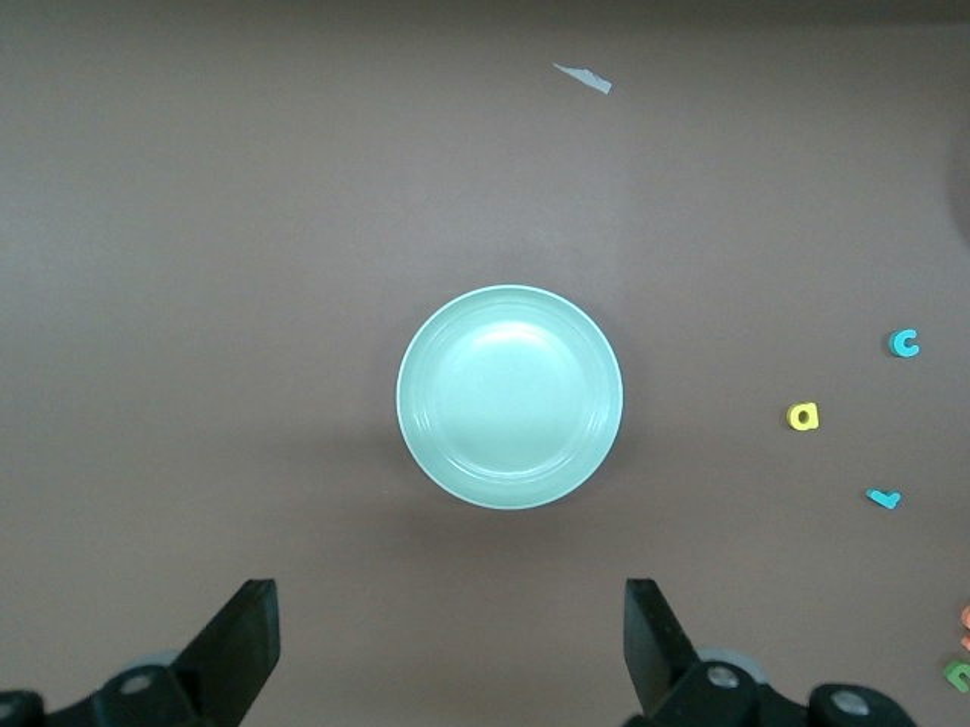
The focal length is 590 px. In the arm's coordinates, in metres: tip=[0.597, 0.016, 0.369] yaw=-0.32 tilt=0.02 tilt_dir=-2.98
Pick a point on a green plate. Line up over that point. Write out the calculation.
Green plate: pixel (510, 385)
Going straight down, the gripper lands at: (487, 398)
Gap right in the image: about 0.020 m
Gap up in the image: about 0.012 m
Image right, in the arm's axes = (cos(yaw), sin(yaw)) = (cos(-0.32), sin(-0.32)) = (0.949, -0.315)
Image up, in the arm's axes = (-sin(yaw), cos(yaw)) = (0.315, 0.949)
Move = gap right * image right + gap up * image up = 0.020 * (0.949, -0.315) + 0.012 * (0.315, 0.949) = (0.023, 0.005) m
New position = tip + move = (0.597, 0.016) + (0.023, 0.005) = (0.620, 0.021) m
Distance to move = sqrt(0.023^2 + 0.005^2) = 0.024 m
Lined up to begin with (within 0.02 m)? 0.024 >= 0.02, so no
